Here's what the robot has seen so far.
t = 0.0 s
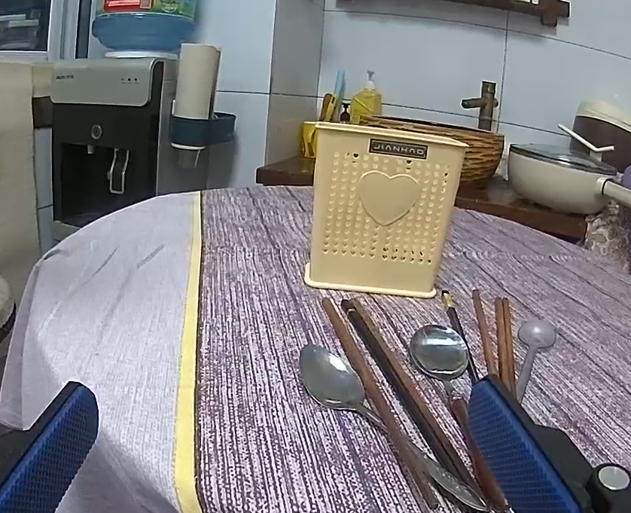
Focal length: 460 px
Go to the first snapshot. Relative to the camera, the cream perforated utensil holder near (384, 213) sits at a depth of 417 millimeters.
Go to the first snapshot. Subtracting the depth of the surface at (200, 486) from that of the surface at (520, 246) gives 458 millimeters.
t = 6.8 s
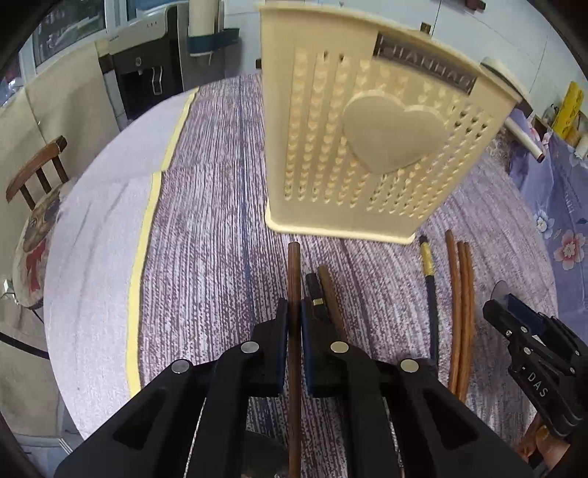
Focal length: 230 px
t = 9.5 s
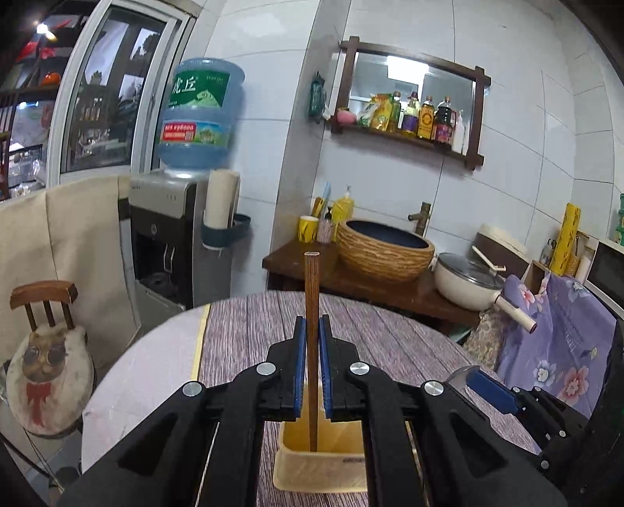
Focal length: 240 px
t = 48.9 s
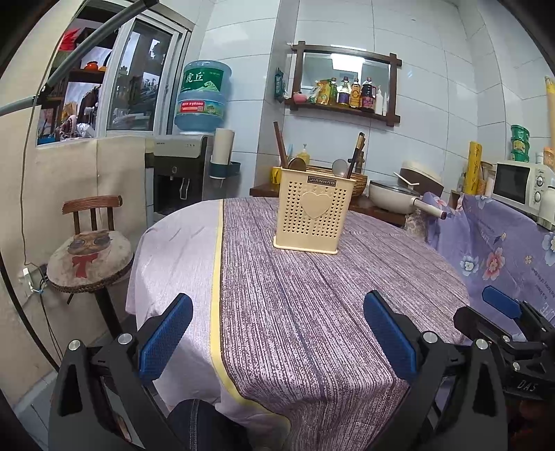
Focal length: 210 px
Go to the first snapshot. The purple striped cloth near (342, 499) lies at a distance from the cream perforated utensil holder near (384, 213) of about 270 millimeters.
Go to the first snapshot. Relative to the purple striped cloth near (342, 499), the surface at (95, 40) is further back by 828 millimeters.
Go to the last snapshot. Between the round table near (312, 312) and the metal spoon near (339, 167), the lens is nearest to the round table.
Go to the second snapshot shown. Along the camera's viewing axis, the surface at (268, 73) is 75 millimeters out.
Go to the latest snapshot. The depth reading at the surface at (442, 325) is 219 millimeters.
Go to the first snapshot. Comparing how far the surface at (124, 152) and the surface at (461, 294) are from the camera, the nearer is the surface at (461, 294).
